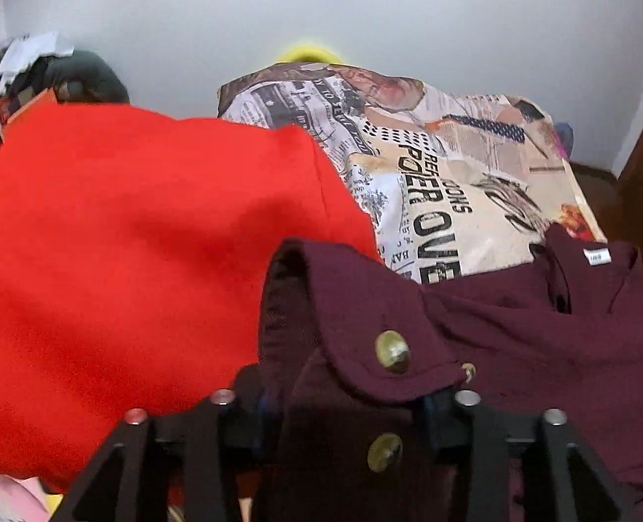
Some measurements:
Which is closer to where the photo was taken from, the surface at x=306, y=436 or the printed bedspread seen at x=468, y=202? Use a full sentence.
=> For the surface at x=306, y=436 versus the printed bedspread seen at x=468, y=202, closer to the camera is the surface at x=306, y=436.
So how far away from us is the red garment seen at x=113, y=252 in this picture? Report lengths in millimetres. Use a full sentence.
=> From where the picture was taken, the red garment seen at x=113, y=252 is about 83 mm away.
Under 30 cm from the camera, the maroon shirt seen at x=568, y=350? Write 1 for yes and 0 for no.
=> 1
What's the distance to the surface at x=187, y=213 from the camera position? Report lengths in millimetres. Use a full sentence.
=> In this image, the depth of the surface at x=187, y=213 is roughly 111 mm.
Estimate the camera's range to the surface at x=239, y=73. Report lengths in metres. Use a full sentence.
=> From the viewpoint of this photo, the surface at x=239, y=73 is 1.073 m away.
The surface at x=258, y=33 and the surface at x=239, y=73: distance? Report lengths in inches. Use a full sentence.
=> Measured in 3D, the distance from the surface at x=258, y=33 to the surface at x=239, y=73 is 7.7 in.
